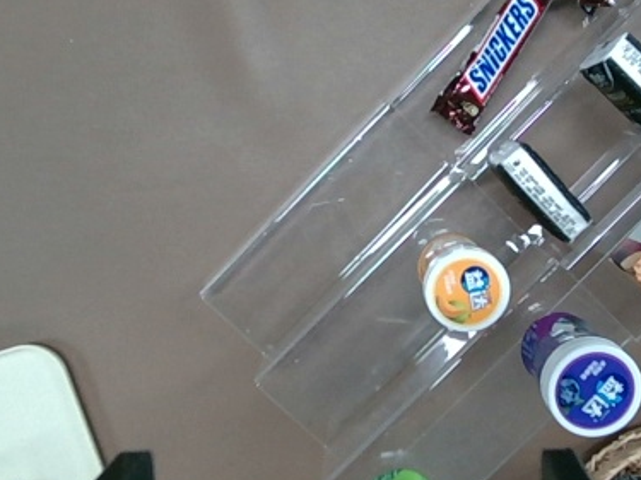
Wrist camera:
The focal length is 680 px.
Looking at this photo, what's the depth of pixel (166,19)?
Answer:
22.6 inches
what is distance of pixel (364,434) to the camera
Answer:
23.0 inches
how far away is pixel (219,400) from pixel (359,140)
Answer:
10.1 inches
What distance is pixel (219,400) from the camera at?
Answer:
23.9 inches
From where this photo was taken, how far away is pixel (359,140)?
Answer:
22.3 inches
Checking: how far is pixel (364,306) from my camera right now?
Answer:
22.8 inches
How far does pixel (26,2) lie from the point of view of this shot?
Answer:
22.8 inches
